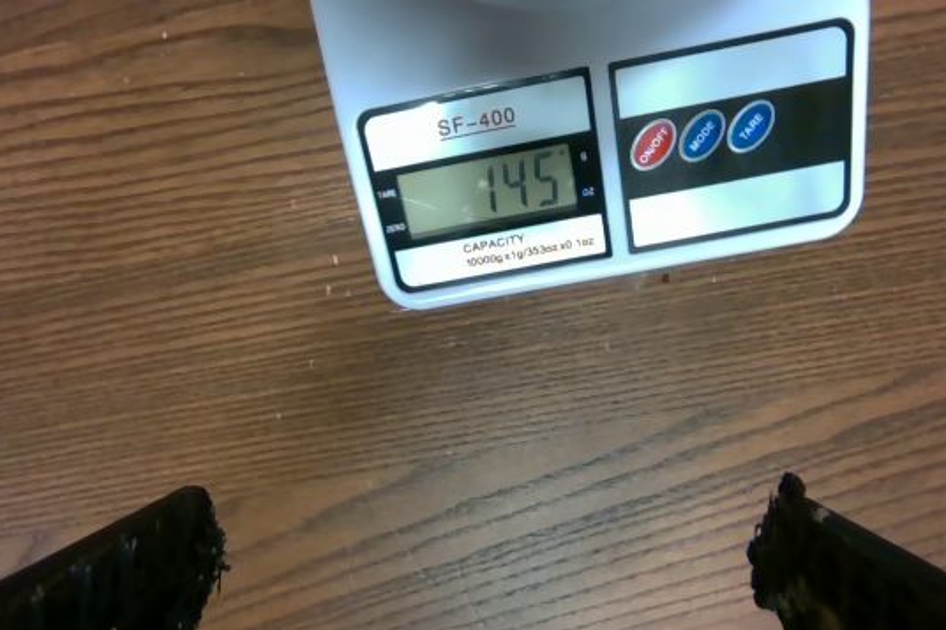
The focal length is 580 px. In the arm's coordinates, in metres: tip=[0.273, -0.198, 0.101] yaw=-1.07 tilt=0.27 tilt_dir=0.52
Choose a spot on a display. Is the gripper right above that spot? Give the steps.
Display: at (475, 193)
Going straight down, the gripper lands at: (500, 357)
Gap right in the picture ≈ -0.008 m
Gap up in the picture ≈ 0.057 m
Picture right, in the arm's axes = (cos(yaw), sin(yaw)) = (cos(-1.07), sin(-1.07)) = (0.480, -0.877)
Picture up, in the arm's axes = (-sin(yaw), cos(yaw)) = (0.877, 0.480)
Move = gap right × picture right + gap up × picture up = -0.008 × (0.480, -0.877) + 0.057 × (0.877, 0.480) = (0.046, 0.034) m
New position = tip + move = (0.273, -0.198) + (0.046, 0.034) = (0.319, -0.164) m
Length of the move = √(0.046² + 0.034²) = 0.057 m
Lined up (within 0.02 m)? 0.057 ≥ 0.02, so no
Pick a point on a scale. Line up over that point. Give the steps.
Scale: at (593, 140)
Going straight down, the gripper lands at: (500, 357)
Gap right in the picture ≈ 0.027 m
Gap up in the picture ≈ 0.072 m
Picture right, in the arm's axes = (cos(yaw), sin(yaw)) = (cos(-1.07), sin(-1.07)) = (0.480, -0.877)
Picture up, in the arm's axes = (-sin(yaw), cos(yaw)) = (0.877, 0.480)
Move = gap right × picture right + gap up × picture up = 0.027 × (0.480, -0.877) + 0.072 × (0.877, 0.480) = (0.076, 0.011) m
New position = tip + move = (0.273, -0.198) + (0.076, 0.011) = (0.349, -0.187) m
Length of the move = √(0.076² + 0.011²) = 0.077 m
Lined up before moving (within 0.02 m)? 0.077 ≥ 0.02, so no
